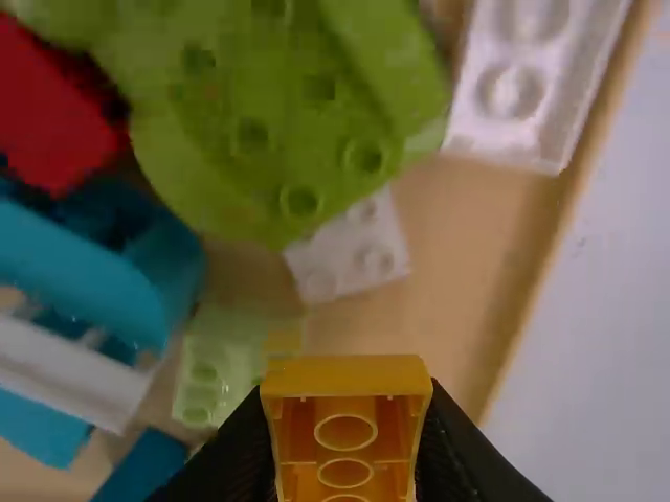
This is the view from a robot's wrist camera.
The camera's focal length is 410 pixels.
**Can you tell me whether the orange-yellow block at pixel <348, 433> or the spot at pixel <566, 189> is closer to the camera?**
The orange-yellow block at pixel <348, 433>

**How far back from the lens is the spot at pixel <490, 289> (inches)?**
5in

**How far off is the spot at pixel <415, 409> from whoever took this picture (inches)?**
3in

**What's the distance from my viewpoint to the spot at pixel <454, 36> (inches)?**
4in

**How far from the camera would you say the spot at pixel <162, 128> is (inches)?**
3in

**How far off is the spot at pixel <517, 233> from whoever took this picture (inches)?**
5in

